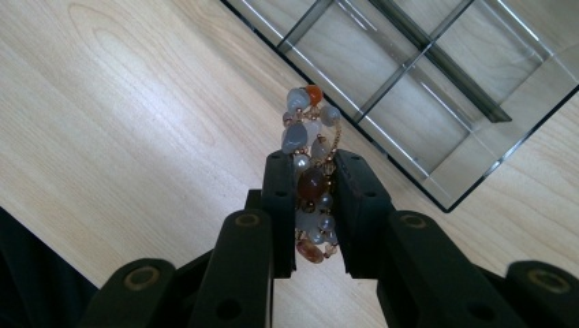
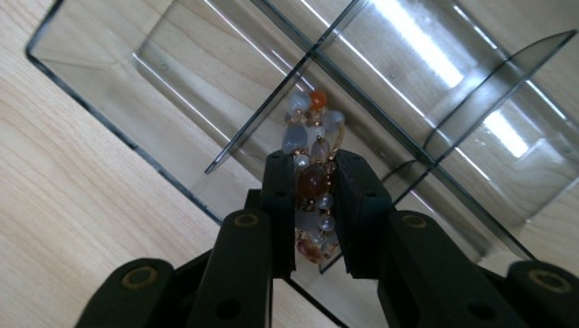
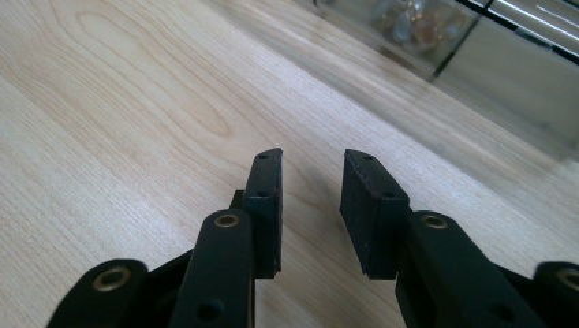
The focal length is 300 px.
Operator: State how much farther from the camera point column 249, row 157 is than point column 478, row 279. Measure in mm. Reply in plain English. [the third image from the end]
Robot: Close to 139 millimetres.
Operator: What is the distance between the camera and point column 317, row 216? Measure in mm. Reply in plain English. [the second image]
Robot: About 97 millimetres from the camera.
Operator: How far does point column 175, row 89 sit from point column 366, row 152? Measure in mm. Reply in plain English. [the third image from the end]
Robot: It comes to 127 millimetres.
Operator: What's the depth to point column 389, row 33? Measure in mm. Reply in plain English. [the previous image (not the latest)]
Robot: 120 millimetres from the camera.
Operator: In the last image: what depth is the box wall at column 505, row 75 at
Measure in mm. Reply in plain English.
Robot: 125 millimetres from the camera.
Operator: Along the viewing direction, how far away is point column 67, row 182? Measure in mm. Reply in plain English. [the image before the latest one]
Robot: 143 millimetres, roughly.
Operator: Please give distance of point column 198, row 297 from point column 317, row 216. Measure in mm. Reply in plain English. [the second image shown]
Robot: It comes to 54 millimetres.
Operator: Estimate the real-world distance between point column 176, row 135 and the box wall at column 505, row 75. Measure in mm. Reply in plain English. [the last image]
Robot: Roughly 142 millimetres.
